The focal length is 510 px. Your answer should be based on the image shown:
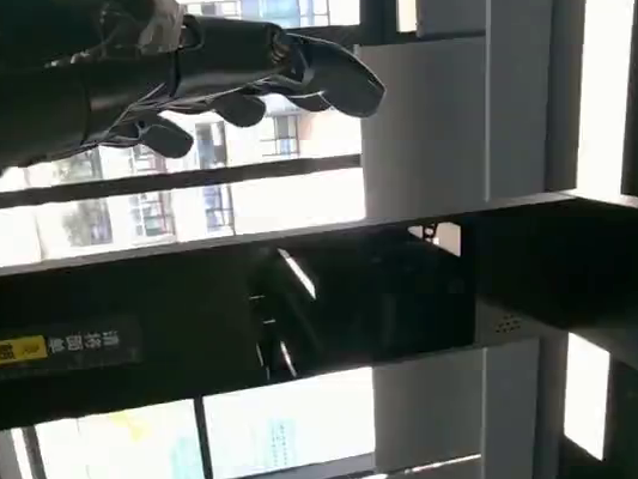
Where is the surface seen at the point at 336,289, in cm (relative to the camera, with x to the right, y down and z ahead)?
(1.5, 4.6, 47.8)

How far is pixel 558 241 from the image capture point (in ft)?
1.722

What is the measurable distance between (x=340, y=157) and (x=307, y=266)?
2.115 m

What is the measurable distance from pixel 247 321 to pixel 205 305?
0.041 metres

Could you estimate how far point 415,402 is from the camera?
253.9cm

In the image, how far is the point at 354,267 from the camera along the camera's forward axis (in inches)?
18.85

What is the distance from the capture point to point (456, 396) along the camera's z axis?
8.404 feet

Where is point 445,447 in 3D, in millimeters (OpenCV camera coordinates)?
(630, 1049, 2624)

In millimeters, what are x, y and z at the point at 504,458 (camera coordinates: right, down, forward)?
(864, 1031, 2476)

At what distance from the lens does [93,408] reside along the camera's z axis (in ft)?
1.453

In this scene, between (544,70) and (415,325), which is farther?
(544,70)

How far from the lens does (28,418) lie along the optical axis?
42.9 cm

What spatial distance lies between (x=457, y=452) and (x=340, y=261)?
8.216 feet

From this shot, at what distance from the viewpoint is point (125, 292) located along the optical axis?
17.00 inches

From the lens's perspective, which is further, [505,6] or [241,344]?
[505,6]

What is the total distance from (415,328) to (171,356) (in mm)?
233

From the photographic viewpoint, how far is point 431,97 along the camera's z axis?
92.19 inches

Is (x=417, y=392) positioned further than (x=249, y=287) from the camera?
Yes

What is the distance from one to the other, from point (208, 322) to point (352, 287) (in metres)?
0.136

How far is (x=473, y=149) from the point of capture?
2.404 meters

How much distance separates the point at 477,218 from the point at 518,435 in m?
2.313
